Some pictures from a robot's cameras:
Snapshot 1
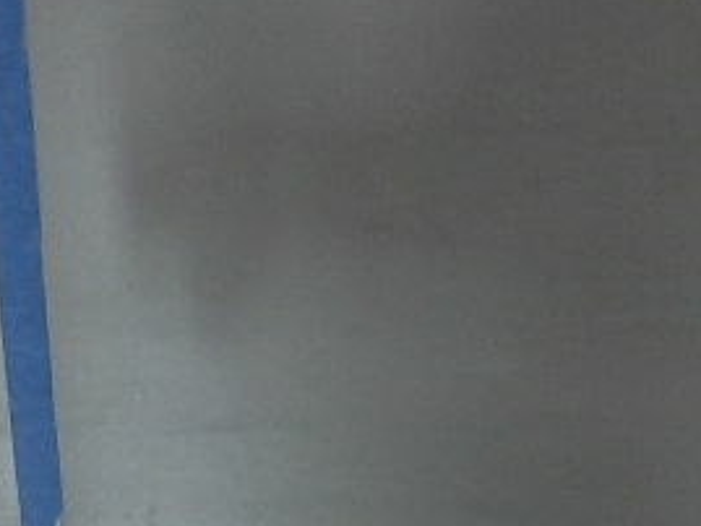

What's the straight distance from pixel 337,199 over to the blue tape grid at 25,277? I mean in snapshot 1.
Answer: 0.067 metres.
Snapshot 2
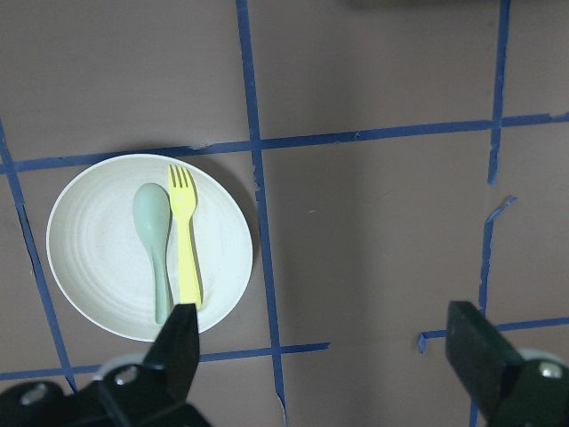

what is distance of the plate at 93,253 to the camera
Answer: 0.434 metres.
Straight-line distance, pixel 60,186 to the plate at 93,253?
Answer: 0.075 metres.
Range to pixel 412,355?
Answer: 0.489 metres.
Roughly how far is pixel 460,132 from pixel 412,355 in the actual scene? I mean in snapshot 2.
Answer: 0.260 metres.
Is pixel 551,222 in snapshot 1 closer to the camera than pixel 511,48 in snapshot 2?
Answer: Yes.
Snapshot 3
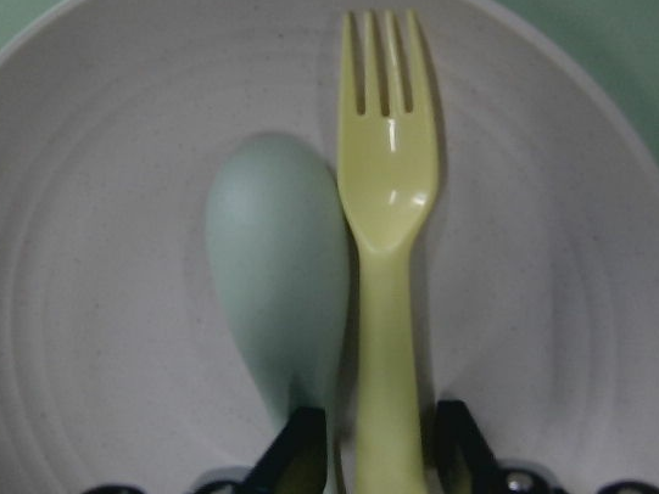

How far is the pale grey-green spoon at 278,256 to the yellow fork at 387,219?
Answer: 0.028 metres.
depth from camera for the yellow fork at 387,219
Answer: 0.140 metres.
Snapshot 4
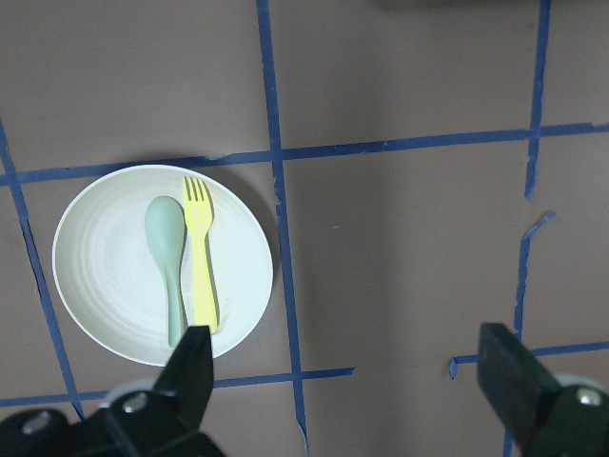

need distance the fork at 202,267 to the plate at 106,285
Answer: 0.102 metres.
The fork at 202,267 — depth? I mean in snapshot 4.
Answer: 0.423 metres.
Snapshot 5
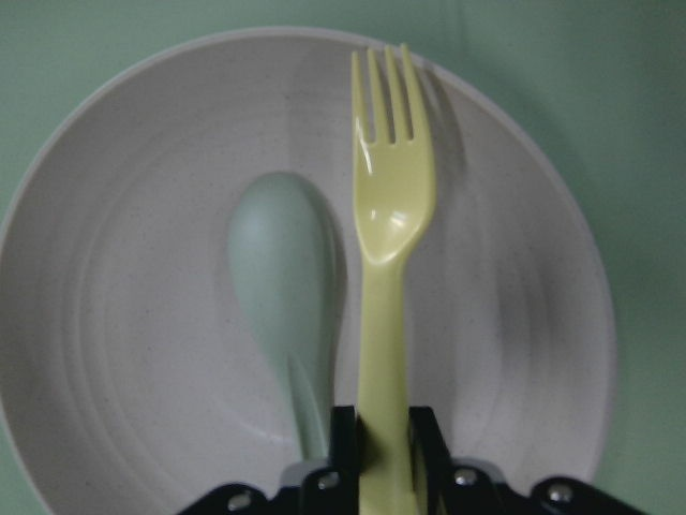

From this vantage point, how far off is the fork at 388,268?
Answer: 0.158 metres.
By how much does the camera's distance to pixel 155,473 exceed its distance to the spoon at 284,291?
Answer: 0.028 metres.
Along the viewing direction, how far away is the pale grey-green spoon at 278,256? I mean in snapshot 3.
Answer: 0.135 metres.
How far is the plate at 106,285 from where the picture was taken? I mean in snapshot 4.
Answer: 0.438 metres.
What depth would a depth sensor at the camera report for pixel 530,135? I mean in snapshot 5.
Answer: 0.163 metres.
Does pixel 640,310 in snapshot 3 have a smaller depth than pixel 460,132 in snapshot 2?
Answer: Yes.
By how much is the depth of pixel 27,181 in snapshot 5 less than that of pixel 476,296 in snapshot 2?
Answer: 0.315 metres.
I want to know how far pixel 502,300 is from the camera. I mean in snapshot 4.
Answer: 0.463 metres.
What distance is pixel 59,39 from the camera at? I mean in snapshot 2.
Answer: 0.373 metres.
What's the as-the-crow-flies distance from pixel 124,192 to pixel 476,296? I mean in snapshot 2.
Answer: 0.399 metres.
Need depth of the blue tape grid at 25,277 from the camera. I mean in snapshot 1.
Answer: 0.250 metres.
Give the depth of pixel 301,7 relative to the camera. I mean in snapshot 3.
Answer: 0.134 metres.
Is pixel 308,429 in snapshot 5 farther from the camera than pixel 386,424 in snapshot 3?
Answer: Yes.
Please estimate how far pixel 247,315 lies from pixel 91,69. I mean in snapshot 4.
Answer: 0.260 metres.
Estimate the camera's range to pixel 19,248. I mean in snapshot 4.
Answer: 0.422 metres.
